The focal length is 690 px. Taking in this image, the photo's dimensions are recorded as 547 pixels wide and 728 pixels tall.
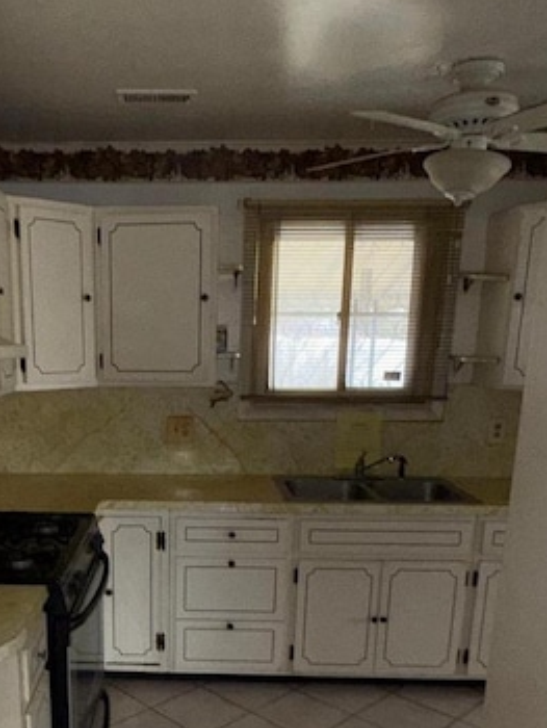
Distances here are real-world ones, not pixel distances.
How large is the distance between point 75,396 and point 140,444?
0.40m

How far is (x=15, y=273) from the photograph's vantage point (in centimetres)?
267

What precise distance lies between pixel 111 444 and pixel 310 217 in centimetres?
139

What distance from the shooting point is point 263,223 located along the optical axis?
3.37 m

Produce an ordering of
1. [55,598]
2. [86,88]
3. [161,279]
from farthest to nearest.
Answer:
[161,279], [86,88], [55,598]

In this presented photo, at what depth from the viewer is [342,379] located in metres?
3.42

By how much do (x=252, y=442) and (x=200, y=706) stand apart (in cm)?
130

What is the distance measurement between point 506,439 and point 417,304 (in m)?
0.82

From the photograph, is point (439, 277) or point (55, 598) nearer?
point (55, 598)

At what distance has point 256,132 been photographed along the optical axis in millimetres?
3261

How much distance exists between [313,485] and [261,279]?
3.24ft

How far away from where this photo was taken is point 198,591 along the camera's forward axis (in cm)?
290

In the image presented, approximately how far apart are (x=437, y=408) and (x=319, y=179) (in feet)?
3.90

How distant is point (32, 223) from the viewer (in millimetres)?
2768

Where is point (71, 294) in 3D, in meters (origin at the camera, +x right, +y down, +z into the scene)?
(-0.87, -0.27, 2.96)

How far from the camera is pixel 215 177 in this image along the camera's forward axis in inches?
134

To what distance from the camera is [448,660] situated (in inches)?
119

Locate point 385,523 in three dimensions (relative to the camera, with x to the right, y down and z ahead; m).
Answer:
(0.46, 0.70, 2.96)

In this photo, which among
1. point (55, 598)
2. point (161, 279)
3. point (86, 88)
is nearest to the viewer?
point (55, 598)

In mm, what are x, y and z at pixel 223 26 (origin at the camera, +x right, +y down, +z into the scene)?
(-172, -894, 2185)

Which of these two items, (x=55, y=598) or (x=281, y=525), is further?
(x=281, y=525)

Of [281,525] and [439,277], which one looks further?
[439,277]

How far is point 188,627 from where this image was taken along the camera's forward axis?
2.90 metres
